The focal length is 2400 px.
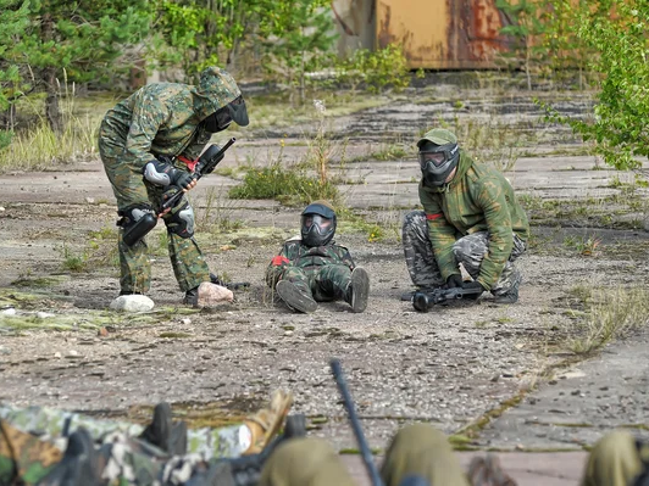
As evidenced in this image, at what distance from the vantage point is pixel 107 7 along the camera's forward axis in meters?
30.3

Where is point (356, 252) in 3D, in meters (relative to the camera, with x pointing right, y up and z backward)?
(0.27, -0.08, -19.66)

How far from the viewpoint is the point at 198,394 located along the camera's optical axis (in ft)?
37.5

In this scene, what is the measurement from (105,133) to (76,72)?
46.5ft

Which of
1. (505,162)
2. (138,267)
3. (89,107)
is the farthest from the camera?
(89,107)

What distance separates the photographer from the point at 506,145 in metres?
30.8

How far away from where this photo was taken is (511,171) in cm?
2717

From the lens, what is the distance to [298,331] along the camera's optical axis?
14109 millimetres

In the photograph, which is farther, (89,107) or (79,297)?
(89,107)

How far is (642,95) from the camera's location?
679 inches

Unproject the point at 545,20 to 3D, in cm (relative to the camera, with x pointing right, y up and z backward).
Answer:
(379, 382, -4106)

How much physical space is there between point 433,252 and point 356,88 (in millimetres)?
29403

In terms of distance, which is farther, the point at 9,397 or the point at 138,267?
the point at 138,267

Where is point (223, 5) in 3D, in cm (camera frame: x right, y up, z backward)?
(-147, 347, -3493)

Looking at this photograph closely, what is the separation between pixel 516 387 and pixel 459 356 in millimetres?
1269

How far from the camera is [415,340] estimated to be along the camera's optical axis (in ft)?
44.7

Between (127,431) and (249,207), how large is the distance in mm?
15938

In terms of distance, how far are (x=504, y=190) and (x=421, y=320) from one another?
1.41 meters

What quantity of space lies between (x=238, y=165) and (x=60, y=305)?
13.5 meters

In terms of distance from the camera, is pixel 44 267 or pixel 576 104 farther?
pixel 576 104

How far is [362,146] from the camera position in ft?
104

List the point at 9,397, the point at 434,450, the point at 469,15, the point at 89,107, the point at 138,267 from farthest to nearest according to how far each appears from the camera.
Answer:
the point at 469,15 → the point at 89,107 → the point at 138,267 → the point at 9,397 → the point at 434,450

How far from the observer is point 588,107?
1432 inches
